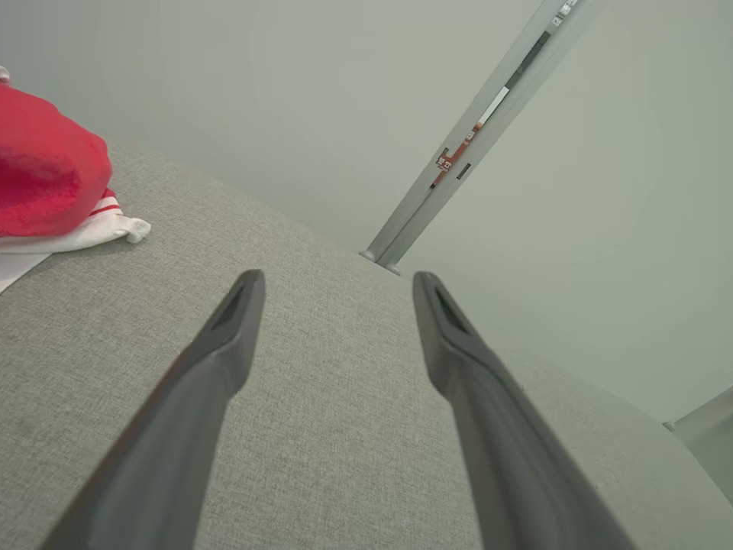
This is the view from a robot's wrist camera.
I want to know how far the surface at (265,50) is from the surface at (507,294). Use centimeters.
69.5 cm.
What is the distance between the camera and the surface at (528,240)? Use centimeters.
79.4 cm.
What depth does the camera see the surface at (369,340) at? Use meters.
0.344 m.
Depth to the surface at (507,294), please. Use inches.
34.1 in.
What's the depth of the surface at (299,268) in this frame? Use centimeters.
37.0 cm.
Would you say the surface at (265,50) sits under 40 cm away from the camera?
No.
